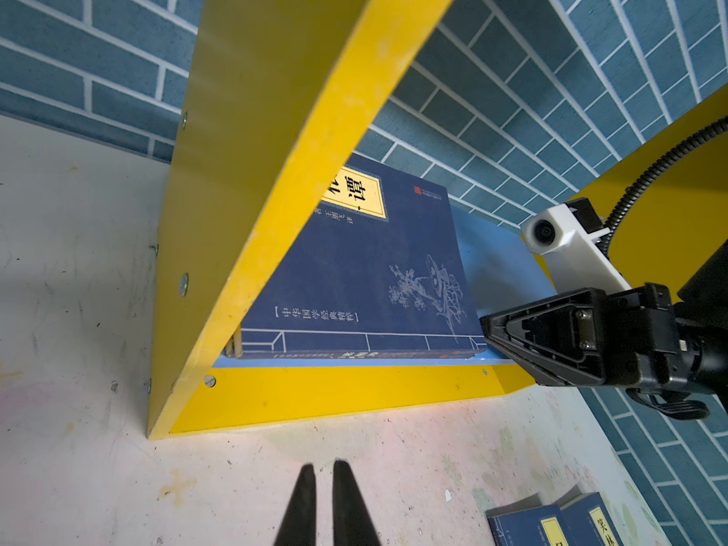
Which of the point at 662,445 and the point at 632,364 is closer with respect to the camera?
the point at 632,364

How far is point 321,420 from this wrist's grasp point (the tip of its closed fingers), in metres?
0.225

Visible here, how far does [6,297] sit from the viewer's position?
0.627 feet

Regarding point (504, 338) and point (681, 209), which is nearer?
point (504, 338)

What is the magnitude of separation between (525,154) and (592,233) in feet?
1.314

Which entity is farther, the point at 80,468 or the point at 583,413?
the point at 583,413

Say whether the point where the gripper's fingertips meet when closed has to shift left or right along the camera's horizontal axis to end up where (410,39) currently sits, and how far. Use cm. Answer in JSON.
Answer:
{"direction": "right", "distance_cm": 2.0}

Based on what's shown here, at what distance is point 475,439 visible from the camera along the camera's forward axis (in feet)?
1.404

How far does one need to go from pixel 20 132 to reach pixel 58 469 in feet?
0.980

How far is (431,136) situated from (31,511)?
0.563 m

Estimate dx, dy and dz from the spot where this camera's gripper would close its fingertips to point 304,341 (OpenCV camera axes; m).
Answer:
(-0.014, -0.029, 0.044)

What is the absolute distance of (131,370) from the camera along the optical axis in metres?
0.216

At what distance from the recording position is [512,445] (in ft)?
1.543

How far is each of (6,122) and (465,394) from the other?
23.65 inches

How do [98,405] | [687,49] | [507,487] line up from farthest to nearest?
1. [687,49]
2. [507,487]
3. [98,405]

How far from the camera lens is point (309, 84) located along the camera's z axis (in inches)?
2.29

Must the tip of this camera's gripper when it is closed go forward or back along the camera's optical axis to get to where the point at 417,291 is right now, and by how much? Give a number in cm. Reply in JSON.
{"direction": "forward", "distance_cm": 11.6}

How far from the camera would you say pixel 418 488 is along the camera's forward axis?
32.4 cm

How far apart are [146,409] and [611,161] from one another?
0.895 m

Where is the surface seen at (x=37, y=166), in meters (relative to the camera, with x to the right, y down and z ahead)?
(-0.307, -0.094, 0.257)

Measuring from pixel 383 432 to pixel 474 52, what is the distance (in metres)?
0.445

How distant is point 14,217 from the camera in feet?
0.730

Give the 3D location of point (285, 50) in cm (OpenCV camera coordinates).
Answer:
(-1.8, -4.5, 6.9)

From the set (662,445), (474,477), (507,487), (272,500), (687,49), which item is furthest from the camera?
(662,445)

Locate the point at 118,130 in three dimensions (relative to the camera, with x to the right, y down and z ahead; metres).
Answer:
(-0.290, -0.157, 0.338)

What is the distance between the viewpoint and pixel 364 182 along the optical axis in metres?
0.221

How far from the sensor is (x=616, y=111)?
0.604m
